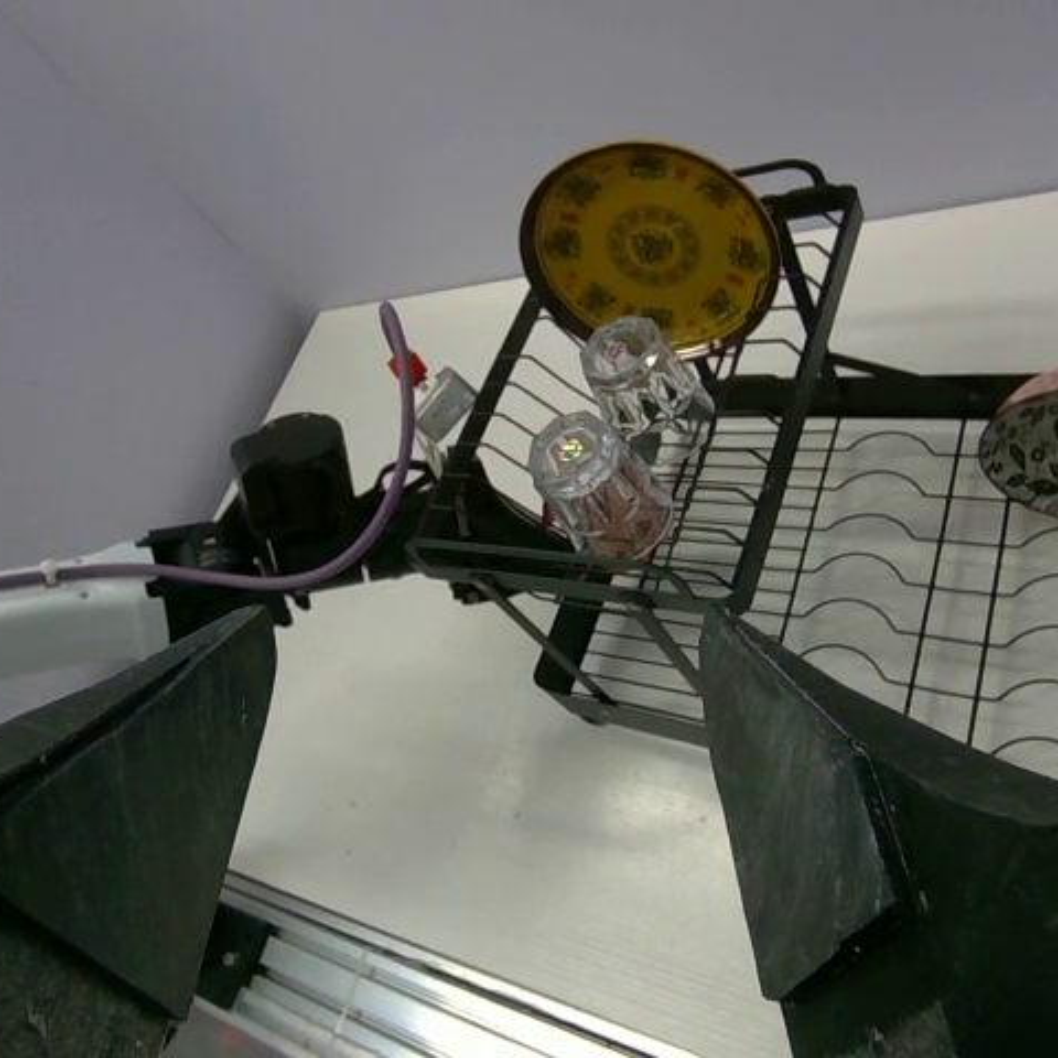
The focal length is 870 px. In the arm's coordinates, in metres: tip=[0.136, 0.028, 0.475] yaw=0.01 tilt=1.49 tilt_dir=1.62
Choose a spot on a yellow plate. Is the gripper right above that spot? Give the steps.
Yellow plate: at (640, 230)
Spot straight below the gripper: (914, 972)
Gap right in the image ~ -0.021 m
Gap up in the image ~ 0.352 m
Image right, in the arm's axes = (cos(yaw), sin(yaw)) = (cos(0.01), sin(0.01)) = (1.000, 0.010)
Image up, in the arm's axes = (-sin(yaw), cos(yaw)) = (-0.010, 1.000)
Move = gap right * image right + gap up * image up = -0.021 * (1.000, 0.010) + 0.352 * (-0.010, 1.000) = (-0.025, 0.352) m
Goal = tip + move = (0.136, 0.028) + (-0.025, 0.352) = (0.111, 0.380) m
Distance to move = sqrt((-0.025)**2 + 0.352**2) = 0.353 m
Lined up (within 0.02 m)? 0.353 >= 0.02, so no
